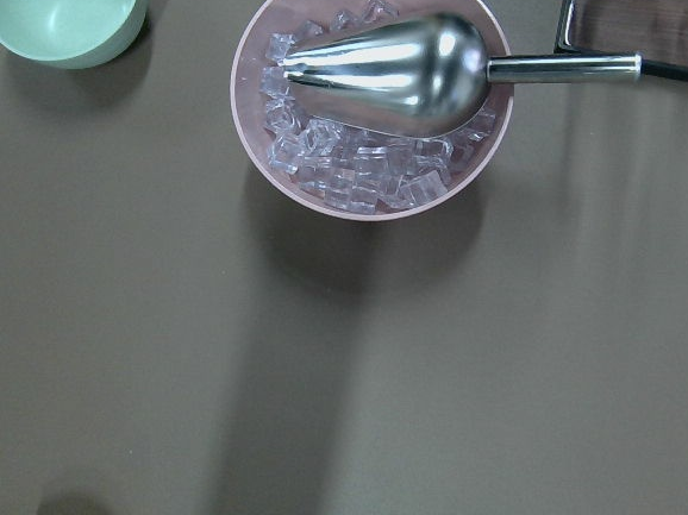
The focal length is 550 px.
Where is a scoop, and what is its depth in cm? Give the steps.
Pixel: (413, 75)
Edge pixels: (451, 14), (472, 115)
Span in pixels = √((472 − 451)² + (115 − 14)²) = 103 px
Physical span ≈ 6.9 cm
Distance from the camera = focal length × physical span ÷ span in pixels = 550 × 6.9 ÷ 103 = 36.8 cm
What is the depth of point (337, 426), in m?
0.43
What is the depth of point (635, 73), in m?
0.34
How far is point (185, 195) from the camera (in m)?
0.47
